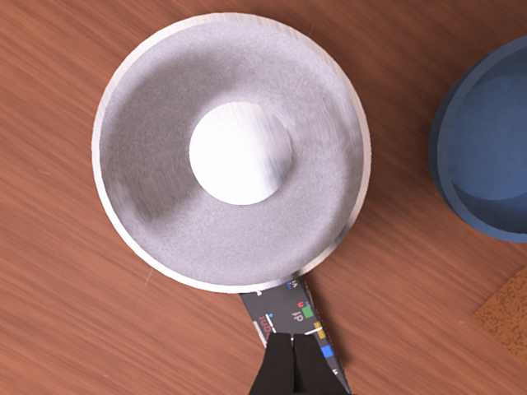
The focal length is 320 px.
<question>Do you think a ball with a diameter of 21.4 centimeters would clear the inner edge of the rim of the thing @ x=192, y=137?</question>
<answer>No</answer>
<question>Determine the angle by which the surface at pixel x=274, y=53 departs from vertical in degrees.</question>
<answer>Around 24°</answer>
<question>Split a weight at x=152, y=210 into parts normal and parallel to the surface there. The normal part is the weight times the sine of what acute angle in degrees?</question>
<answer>Around 25°</answer>
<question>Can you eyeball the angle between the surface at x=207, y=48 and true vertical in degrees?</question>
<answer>Around 24°</answer>
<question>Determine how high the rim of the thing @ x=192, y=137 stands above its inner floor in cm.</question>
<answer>Around 4.8 centimeters</answer>
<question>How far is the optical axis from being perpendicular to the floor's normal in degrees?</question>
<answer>Around 77°</answer>
